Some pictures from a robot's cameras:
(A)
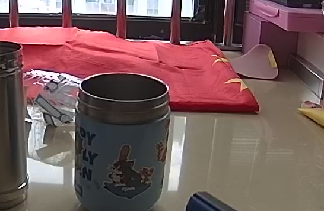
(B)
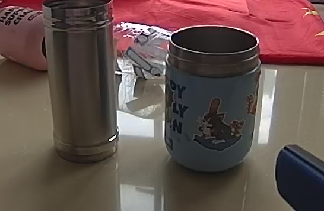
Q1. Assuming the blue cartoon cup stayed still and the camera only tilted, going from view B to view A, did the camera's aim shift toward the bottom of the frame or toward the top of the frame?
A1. toward the top of the frame

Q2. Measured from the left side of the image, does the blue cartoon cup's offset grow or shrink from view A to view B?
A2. grow

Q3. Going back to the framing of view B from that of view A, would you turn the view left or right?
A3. left

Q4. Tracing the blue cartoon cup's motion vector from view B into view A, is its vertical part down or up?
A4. down

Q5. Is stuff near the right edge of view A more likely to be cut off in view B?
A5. yes

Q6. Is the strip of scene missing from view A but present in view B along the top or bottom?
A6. bottom

